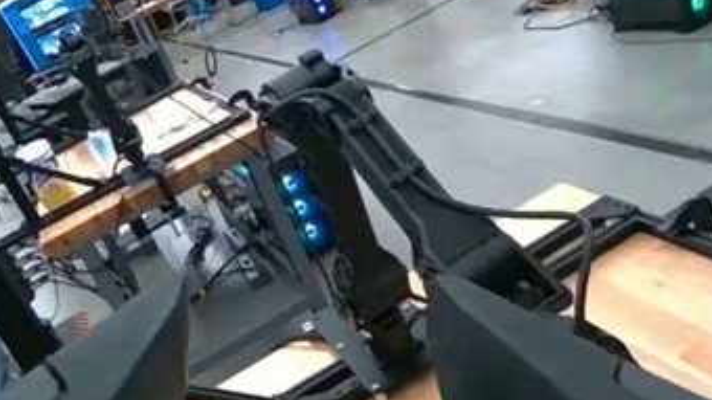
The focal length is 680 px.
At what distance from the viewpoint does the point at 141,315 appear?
0.086 metres

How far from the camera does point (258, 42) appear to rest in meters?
6.089

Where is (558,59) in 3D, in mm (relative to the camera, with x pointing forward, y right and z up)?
(4005, 1110, 789)

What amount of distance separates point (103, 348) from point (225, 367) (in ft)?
7.726

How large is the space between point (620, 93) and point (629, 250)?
104.31 inches

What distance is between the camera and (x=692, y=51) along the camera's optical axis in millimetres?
3455

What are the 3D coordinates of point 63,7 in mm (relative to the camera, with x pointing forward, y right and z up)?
(3248, -1479, 979)

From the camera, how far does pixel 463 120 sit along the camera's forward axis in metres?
3.752

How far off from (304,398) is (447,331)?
31.16 inches

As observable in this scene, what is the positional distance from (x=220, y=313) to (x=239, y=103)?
83.8 centimetres

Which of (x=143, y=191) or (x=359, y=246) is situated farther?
(x=143, y=191)

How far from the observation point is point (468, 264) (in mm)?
546

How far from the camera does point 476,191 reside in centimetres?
306.1

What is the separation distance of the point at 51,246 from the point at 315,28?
15.888 ft

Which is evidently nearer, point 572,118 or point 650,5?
point 572,118

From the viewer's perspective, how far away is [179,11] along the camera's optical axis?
5.845 m

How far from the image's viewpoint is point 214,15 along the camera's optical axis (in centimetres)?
610.3

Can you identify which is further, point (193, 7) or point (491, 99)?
point (193, 7)

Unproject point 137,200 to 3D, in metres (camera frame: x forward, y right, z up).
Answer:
(1.963, -0.656, 0.000)

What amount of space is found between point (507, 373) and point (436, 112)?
3992mm

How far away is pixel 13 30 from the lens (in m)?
3.254

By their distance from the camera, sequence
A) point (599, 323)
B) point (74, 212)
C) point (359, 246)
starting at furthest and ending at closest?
point (74, 212)
point (599, 323)
point (359, 246)

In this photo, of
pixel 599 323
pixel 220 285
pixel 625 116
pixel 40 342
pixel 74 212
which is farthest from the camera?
pixel 625 116
